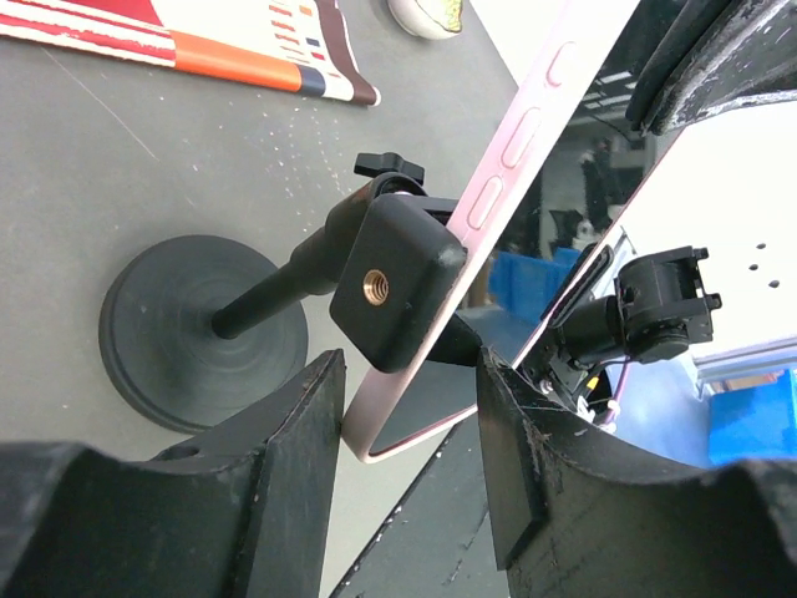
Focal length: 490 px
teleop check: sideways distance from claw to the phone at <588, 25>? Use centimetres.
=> right: 2.8
